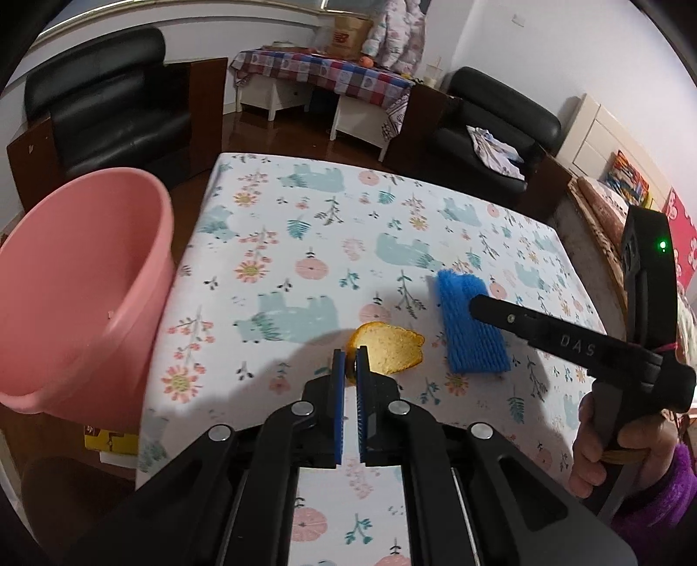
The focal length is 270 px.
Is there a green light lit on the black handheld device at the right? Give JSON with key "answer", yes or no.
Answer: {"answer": "yes"}
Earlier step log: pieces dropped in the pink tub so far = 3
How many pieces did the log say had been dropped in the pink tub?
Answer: 3 pieces
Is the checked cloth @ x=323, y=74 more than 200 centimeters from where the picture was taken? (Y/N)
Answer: N
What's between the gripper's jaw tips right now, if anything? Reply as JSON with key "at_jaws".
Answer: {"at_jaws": "yellow-orange piece that looks like fruit peel"}
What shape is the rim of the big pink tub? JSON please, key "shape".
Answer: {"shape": "round"}
